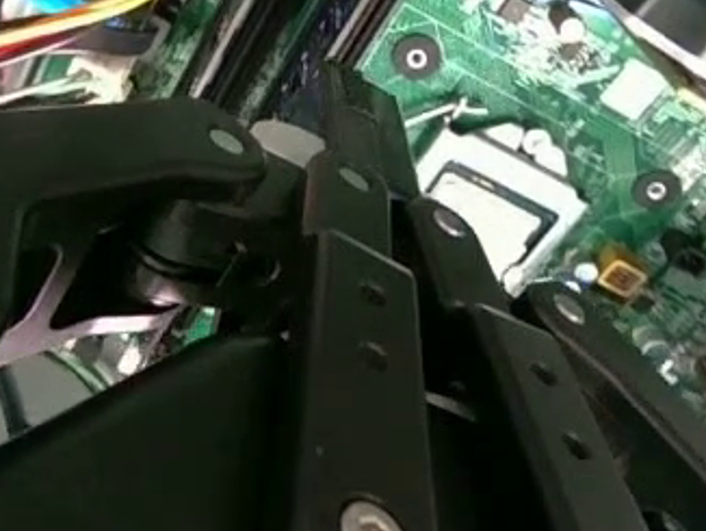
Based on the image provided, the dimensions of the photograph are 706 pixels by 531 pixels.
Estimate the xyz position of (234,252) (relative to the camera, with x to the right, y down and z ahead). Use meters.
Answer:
(-0.016, -0.002, 0.115)

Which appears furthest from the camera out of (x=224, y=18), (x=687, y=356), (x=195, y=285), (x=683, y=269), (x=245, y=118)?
(x=687, y=356)

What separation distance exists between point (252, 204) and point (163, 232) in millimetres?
14

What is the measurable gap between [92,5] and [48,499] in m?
0.122

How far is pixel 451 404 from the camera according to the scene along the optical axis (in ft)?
0.331

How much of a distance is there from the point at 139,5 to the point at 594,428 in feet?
0.400

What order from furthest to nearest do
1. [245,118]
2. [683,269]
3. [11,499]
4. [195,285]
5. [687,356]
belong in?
[687,356] > [683,269] > [245,118] > [195,285] > [11,499]

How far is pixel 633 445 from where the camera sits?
11.3 cm

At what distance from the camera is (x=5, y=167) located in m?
0.088

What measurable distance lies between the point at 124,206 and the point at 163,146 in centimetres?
1.1

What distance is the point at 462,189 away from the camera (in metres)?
0.228

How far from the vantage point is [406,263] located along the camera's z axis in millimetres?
126

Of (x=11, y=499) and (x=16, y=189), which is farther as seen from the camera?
(x=16, y=189)

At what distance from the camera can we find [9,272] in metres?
0.077

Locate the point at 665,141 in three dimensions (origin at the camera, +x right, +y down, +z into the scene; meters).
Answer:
(0.080, -0.032, 0.225)

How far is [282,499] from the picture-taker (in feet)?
0.224

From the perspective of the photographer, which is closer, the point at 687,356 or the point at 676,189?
the point at 676,189

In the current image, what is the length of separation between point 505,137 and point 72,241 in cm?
14.5

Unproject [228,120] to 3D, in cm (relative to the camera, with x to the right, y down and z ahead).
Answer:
(-1.8, -2.1, 12.1)

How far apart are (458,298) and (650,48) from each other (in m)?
0.060

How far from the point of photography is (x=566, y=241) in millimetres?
242

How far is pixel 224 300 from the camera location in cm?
11.6

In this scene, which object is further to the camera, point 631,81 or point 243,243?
point 631,81
